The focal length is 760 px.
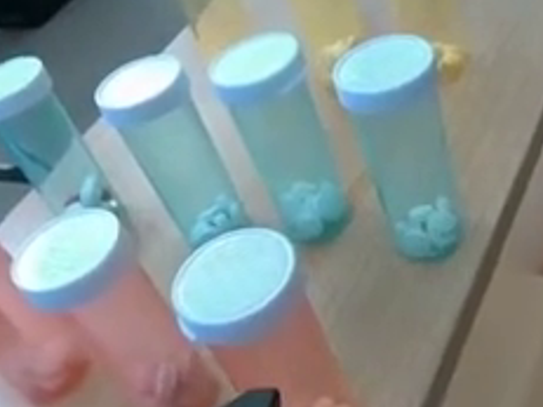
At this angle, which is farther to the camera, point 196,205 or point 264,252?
point 196,205

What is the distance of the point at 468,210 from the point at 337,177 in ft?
0.14

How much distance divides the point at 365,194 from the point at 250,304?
0.385 ft

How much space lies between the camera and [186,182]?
0.791 feet

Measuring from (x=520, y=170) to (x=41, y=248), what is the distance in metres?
0.14

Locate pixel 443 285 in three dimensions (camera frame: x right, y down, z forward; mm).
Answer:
(49, 23, 211)

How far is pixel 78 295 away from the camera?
170mm

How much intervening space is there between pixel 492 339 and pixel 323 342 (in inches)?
8.85

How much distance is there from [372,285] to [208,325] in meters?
0.09

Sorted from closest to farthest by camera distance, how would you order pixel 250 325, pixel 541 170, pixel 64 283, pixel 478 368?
pixel 250 325
pixel 64 283
pixel 478 368
pixel 541 170

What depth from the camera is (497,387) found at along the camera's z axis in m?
0.34

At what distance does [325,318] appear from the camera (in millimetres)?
217

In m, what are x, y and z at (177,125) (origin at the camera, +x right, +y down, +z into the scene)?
(-0.026, -0.021, 0.228)

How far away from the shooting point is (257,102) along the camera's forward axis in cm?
21.3

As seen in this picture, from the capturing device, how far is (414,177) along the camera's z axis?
0.20 meters

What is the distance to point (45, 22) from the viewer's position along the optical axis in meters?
3.23

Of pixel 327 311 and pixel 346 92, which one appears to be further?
pixel 327 311

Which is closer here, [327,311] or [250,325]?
[250,325]

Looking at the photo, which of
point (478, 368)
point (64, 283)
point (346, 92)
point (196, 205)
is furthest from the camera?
point (478, 368)

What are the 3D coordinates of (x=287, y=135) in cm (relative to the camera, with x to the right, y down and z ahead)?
(0.5, -1.9, 22.2)

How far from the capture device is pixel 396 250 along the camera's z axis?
227 mm

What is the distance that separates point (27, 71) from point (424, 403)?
162mm

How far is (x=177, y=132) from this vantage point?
229 mm
